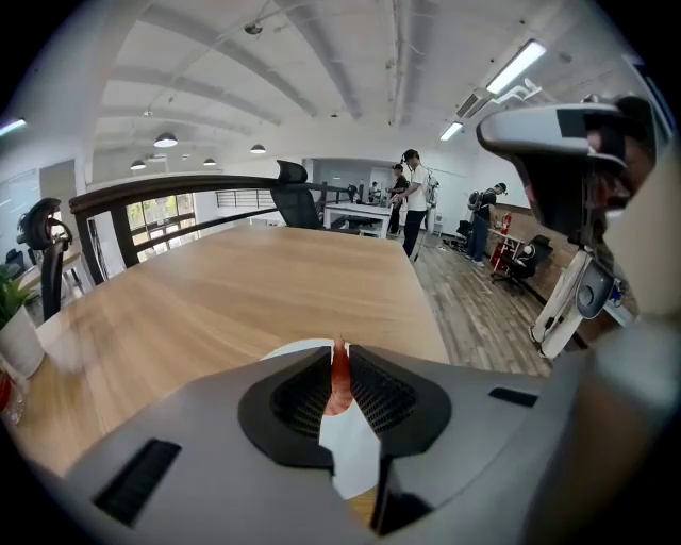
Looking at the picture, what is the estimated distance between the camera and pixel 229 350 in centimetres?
17.0

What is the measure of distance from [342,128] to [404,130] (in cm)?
206.7

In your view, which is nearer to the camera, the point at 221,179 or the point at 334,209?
the point at 221,179

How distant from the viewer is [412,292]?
1.043ft

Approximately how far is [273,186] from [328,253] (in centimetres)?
88.9

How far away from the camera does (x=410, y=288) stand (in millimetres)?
328

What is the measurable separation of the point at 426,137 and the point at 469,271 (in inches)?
179.22

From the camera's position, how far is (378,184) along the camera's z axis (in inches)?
213.36

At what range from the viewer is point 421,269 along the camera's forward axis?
7.523 feet

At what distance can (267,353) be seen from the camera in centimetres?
17.6

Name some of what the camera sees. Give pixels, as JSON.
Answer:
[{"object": "white beamed ceiling", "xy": [318, 85]}, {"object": "dark railing", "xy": [160, 194]}]

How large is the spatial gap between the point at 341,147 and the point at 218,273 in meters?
6.051

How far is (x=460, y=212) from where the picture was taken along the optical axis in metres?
4.532

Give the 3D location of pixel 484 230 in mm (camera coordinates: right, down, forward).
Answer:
(3104, -833, 2679)

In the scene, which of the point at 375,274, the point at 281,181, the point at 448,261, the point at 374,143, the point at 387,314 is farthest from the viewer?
the point at 374,143

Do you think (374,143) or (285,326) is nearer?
(285,326)

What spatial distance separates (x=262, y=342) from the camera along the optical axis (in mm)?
190

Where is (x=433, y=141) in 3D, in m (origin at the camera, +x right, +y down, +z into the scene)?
(3.035, -4.114, 3.880)
